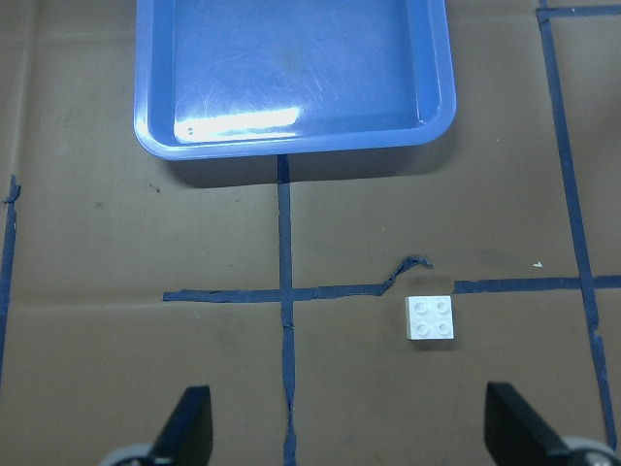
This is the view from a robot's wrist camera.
Seen from the camera, of the spot at pixel (303, 434) and the spot at pixel (37, 129) the further one is the spot at pixel (37, 129).
The camera sees the spot at pixel (267, 298) at a depth of three hundred sixty-six millimetres.
Straight-line distance, the spot at pixel (303, 434) to the spot at pixel (165, 289): one hundred fifty-nine millimetres.
Along the camera's viewing axis, the spot at pixel (61, 294) is three hundred seventy-seven millimetres out.
Looking through the camera, the spot at pixel (582, 329) is about three hundred forty-eight millimetres away.
The camera is separated from the spot at pixel (243, 287) by three hundred sixty-nine millimetres.
